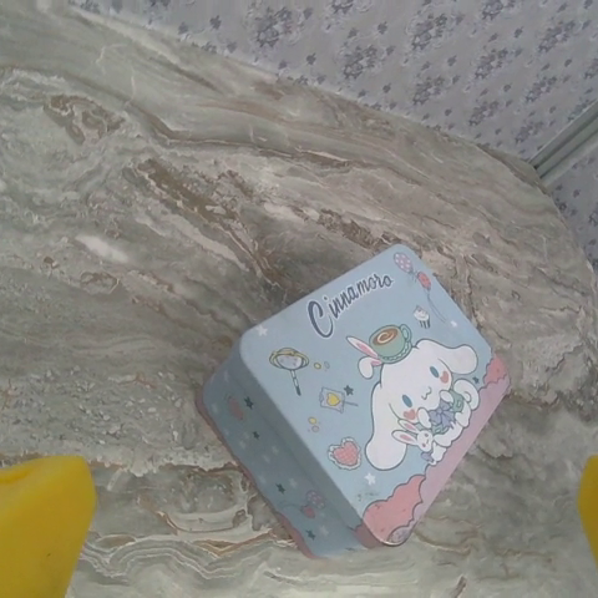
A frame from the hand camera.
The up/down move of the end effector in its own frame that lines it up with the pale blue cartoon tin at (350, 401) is 89 millimeters down.
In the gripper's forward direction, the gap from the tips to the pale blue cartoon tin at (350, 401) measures 142 millimeters.
